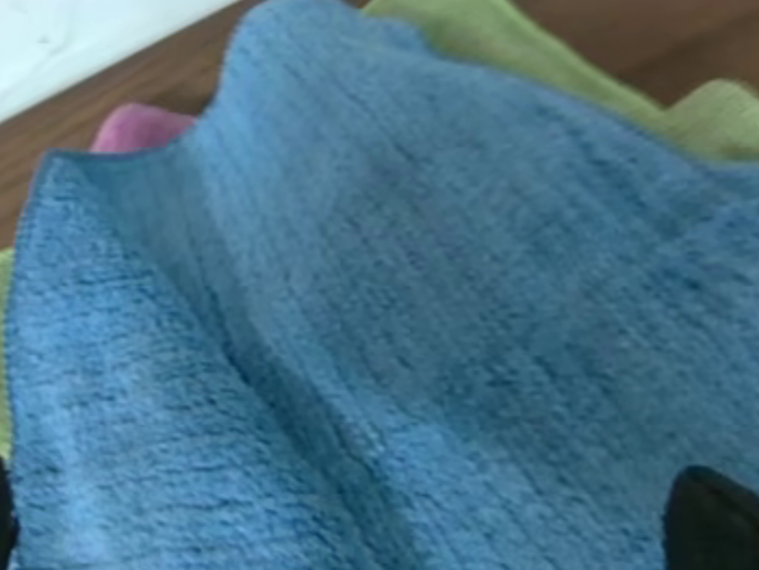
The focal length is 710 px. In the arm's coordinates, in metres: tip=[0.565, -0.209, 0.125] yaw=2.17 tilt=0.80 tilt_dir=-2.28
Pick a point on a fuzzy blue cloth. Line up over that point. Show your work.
Fuzzy blue cloth: at (406, 313)
Spot straight below the gripper: (407, 511)
Error right in the picture ≈ 0.000 m
Error up in the picture ≈ 0.043 m
Picture right, in the arm's axes = (cos(yaw), sin(yaw)) = (cos(2.17), sin(2.17)) = (-0.564, 0.826)
Picture up, in the arm's axes = (-sin(yaw), cos(yaw)) = (-0.826, -0.564)
Move = error right · picture right + error up · picture up = 0.000 · (-0.564, 0.826) + 0.043 · (-0.826, -0.564) = (-0.036, -0.024) m
Target = tip + move = (0.565, -0.209) + (-0.036, -0.024) = (0.529, -0.233) m
Distance to move = √((-0.036)² + (-0.024)²) = 0.043 m
Lined up to begin with (within 0.02 m)? 0.043 ≥ 0.02, so no
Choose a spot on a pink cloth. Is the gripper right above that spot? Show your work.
Pink cloth: at (139, 128)
Spot straight below the gripper: (407, 511)
Error right in the picture ≈ -0.104 m
Error up in the picture ≈ 0.132 m
Picture right, in the arm's axes = (cos(yaw), sin(yaw)) = (cos(2.17), sin(2.17)) = (-0.564, 0.826)
Picture up, in the arm's axes = (-sin(yaw), cos(yaw)) = (-0.826, -0.564)
Move = error right · picture right + error up · picture up = -0.104 · (-0.564, 0.826) + 0.132 · (-0.826, -0.564) = (-0.050, -0.160) m
Target = tip + move = (0.565, -0.209) + (-0.050, -0.160) = (0.515, -0.369) m
Distance to move = √((-0.050)² + (-0.160)²) = 0.168 m
Lined up (within 0.02 m)? 0.168 ≥ 0.02, so no
